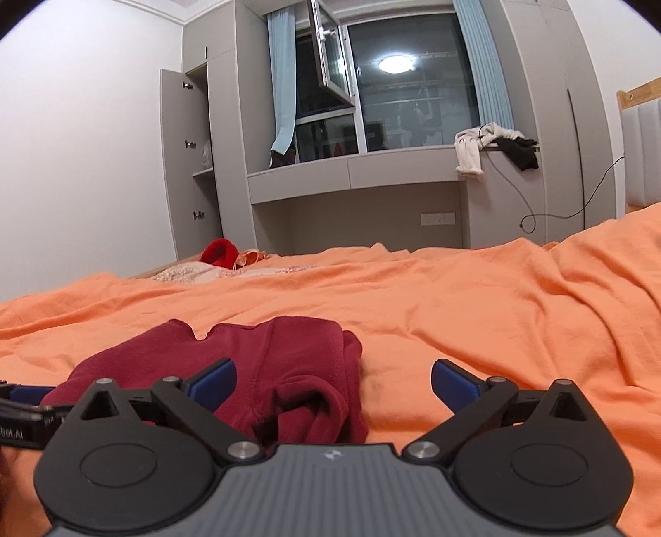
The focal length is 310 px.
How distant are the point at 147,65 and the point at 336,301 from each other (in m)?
2.367

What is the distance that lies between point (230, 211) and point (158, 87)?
117.8 centimetres

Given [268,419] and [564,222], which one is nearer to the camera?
[268,419]

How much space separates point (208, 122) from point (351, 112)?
1203mm

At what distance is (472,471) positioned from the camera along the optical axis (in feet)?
0.161

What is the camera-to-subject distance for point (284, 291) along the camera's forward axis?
571 millimetres

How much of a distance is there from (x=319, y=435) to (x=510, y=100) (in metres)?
2.332

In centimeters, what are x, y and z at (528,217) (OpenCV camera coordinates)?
(108.4, -40.2, 143.6)

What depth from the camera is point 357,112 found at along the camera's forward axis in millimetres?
2174

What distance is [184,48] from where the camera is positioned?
5.663 feet

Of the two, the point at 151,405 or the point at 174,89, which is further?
the point at 174,89

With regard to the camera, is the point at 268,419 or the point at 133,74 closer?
the point at 268,419

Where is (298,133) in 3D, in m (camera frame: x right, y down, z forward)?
(-0.313, -1.354, 2.422)

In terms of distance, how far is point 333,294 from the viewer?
495mm

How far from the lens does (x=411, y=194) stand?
2.108 m

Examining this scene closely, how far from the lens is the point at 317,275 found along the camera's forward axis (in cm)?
60.1

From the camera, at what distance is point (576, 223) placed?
52.76 inches

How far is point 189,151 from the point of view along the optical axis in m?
2.009

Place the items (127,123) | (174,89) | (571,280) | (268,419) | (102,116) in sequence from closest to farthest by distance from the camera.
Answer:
1. (268,419)
2. (571,280)
3. (102,116)
4. (127,123)
5. (174,89)

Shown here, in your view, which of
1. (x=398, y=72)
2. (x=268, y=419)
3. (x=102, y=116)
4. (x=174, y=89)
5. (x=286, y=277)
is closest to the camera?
(x=268, y=419)

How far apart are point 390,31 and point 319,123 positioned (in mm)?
1135

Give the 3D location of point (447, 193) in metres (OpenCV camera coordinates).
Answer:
(0.809, -0.687, 2.030)

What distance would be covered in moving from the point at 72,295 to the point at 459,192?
7.274 feet
